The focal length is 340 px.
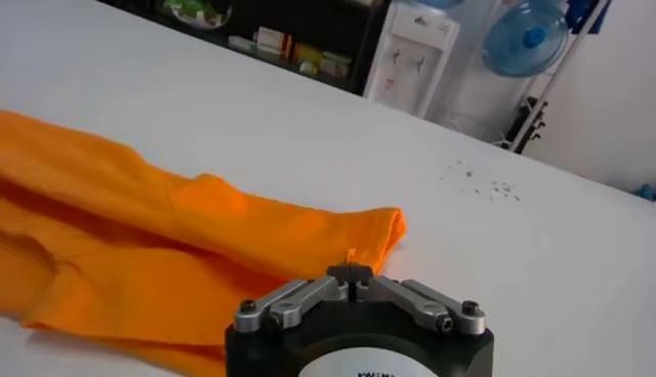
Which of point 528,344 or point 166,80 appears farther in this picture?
point 166,80

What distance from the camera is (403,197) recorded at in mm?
403

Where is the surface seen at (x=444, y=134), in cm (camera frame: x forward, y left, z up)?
(59.0, -19.6, 10.0)

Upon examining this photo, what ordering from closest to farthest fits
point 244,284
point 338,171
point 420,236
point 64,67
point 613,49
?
point 244,284 → point 420,236 → point 338,171 → point 64,67 → point 613,49

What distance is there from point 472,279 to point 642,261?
27.0 centimetres

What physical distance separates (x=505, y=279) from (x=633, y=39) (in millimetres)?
1742

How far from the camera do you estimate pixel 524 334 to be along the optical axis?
11.09 inches

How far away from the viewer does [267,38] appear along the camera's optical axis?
177.9 cm

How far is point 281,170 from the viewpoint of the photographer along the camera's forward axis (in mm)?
387

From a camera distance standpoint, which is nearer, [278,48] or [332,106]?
[332,106]

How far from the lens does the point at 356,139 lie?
494 mm

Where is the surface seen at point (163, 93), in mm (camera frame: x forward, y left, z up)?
(464, 232, 136)

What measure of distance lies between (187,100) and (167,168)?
6.45 inches

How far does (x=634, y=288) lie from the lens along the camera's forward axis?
369 mm

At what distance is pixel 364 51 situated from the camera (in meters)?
1.50

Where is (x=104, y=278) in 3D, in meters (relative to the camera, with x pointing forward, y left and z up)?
(0.225, 0.152, -0.057)

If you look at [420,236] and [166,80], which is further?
[166,80]

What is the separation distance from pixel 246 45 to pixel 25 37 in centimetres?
136.1

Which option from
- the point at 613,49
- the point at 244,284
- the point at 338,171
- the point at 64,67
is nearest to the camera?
the point at 244,284

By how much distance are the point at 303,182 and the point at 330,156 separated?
0.08 meters

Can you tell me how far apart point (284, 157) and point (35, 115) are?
26.6 centimetres

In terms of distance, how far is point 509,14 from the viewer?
129.1 cm

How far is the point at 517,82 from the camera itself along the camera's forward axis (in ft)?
5.38
